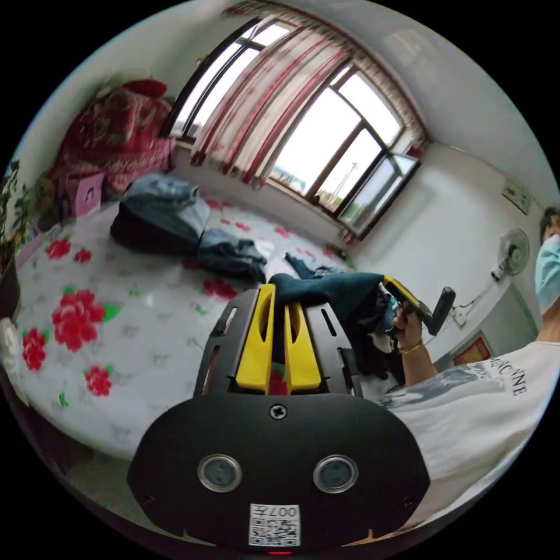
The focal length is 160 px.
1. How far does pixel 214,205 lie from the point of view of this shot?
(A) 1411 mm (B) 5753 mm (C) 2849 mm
A
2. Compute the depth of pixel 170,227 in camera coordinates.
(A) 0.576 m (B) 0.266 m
A
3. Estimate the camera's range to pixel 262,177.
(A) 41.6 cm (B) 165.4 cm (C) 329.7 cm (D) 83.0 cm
B
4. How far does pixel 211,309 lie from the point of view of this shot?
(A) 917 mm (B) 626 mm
B
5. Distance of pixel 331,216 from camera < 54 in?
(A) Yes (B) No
B
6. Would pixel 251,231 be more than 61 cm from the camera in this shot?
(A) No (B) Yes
B
